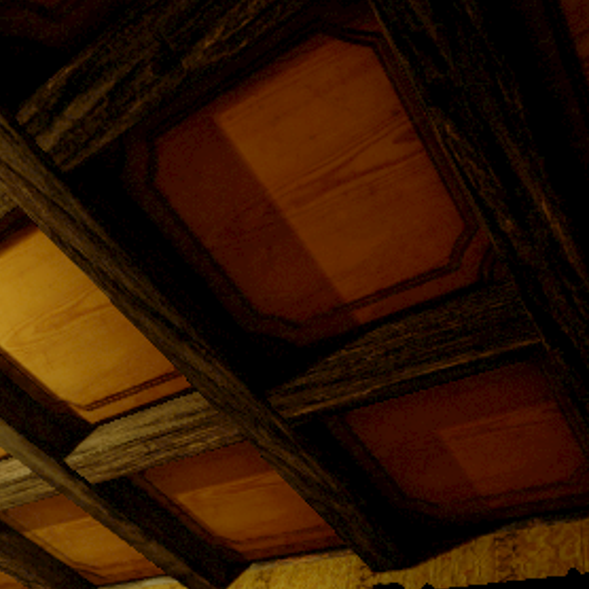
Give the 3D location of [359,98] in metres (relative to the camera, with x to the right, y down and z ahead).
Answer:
(0.12, -0.35, 1.37)

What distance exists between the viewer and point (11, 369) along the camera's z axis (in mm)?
2085

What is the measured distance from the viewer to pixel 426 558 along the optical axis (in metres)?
2.15

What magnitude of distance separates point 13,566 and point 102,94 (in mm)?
2290

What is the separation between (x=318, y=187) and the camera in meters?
1.50

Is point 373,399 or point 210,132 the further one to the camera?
point 373,399

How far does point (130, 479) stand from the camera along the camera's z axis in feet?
7.75

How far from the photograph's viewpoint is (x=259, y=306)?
1.73 metres

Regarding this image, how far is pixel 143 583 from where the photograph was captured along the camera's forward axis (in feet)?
9.39

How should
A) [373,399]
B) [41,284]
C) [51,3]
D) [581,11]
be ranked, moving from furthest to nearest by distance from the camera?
[41,284] > [373,399] > [51,3] > [581,11]

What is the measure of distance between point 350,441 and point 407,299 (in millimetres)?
568

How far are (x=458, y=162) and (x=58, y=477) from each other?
168 cm

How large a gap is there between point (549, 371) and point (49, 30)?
1.32m

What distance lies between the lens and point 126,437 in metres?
2.02

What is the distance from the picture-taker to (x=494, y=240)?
1350mm

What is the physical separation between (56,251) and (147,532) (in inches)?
45.1

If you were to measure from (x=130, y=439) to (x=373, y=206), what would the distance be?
1.05m

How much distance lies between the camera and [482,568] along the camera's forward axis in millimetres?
2007

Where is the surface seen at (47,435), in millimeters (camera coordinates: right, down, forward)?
(-811, 471, 2154)

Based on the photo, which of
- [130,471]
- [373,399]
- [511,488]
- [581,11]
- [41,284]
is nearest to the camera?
[581,11]

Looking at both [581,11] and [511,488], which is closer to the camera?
[581,11]

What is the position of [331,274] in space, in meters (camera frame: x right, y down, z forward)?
(0.09, -0.03, 1.63)

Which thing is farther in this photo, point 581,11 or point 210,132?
point 210,132
